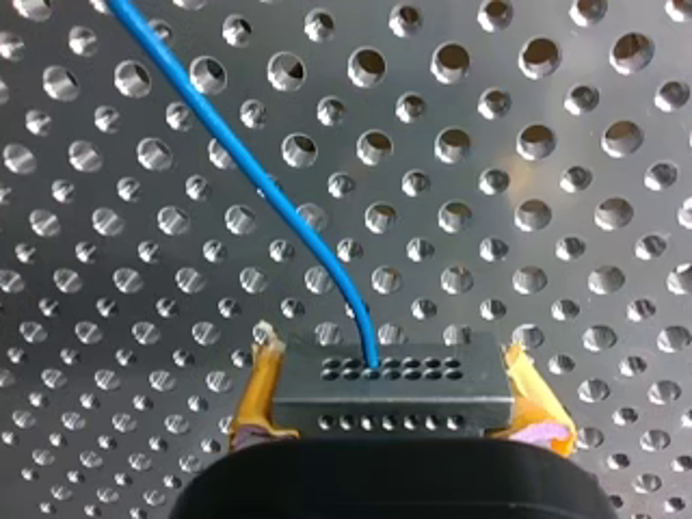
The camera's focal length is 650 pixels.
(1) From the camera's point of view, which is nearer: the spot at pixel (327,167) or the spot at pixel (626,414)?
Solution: The spot at pixel (327,167).
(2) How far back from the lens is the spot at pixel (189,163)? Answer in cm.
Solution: 17.9 cm.
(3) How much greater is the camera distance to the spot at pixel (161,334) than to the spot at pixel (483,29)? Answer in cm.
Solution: 6.5 cm.
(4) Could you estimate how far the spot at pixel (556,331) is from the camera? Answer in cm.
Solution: 18.6 cm.
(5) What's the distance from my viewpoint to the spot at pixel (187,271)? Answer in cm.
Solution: 20.0 cm.
